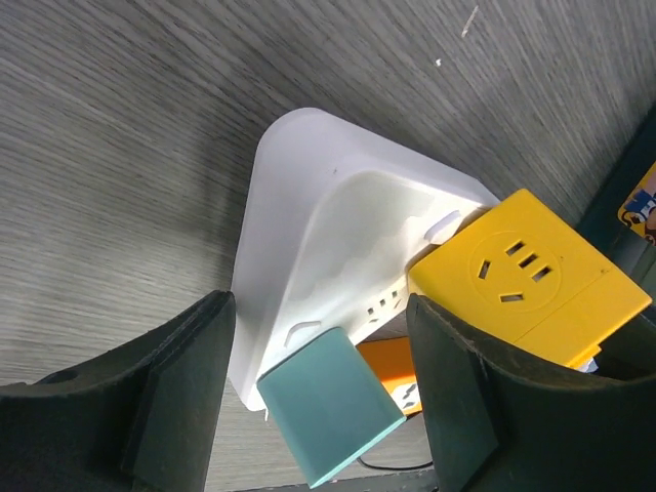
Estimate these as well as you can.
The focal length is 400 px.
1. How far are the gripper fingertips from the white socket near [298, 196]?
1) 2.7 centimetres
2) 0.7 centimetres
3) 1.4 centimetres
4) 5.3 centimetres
4
